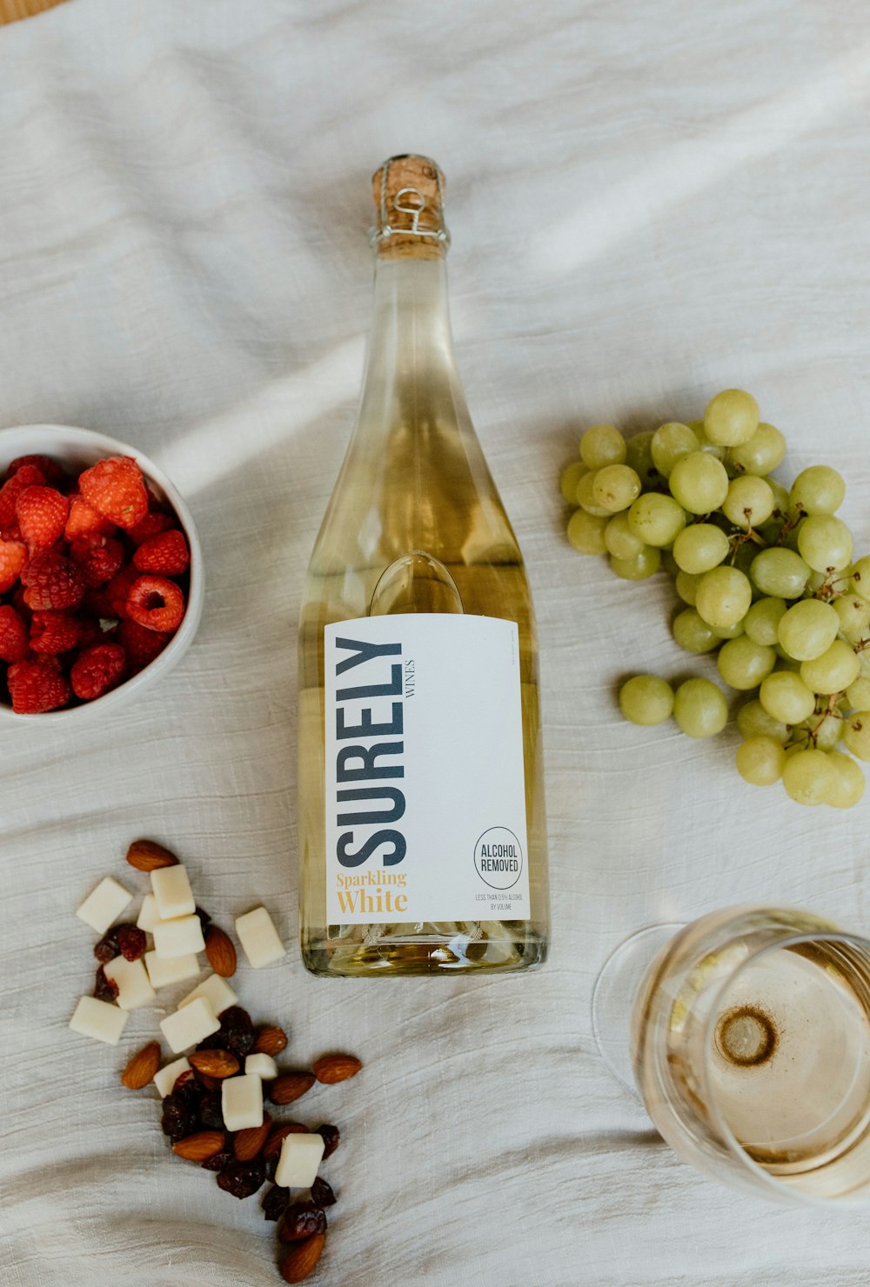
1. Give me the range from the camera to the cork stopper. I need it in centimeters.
49.9
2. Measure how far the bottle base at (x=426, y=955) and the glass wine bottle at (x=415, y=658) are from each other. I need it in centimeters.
11.0
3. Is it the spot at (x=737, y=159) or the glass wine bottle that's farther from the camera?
spot at (x=737, y=159)
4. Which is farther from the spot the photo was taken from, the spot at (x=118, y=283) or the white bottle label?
spot at (x=118, y=283)
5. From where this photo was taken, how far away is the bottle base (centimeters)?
46.7
